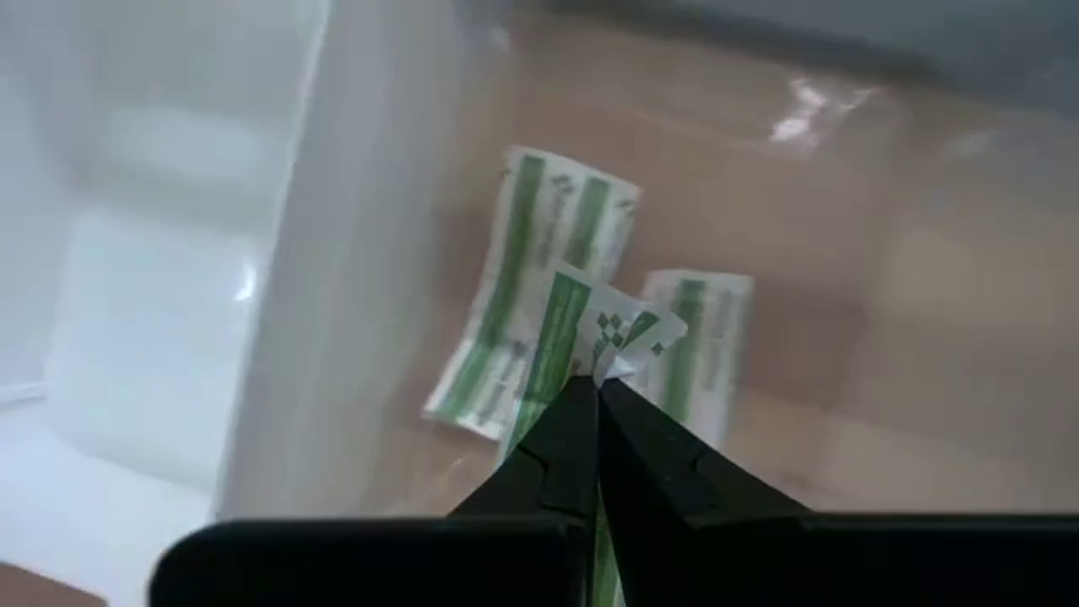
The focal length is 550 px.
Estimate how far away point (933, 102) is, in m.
0.153
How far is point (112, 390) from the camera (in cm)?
18.7
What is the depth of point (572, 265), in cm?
15.1
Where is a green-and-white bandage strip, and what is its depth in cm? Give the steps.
Position in the image: (563, 213)
Opposite edges: (488, 435), (578, 164)
Size in pixels = √((578 − 488)² + (435 − 164)²) = 286 px
Real size ≈ 8.3 cm
Distance from the camera = focal length × real size ÷ size in pixels = 550 × 8.3 ÷ 286 = 16.0 cm
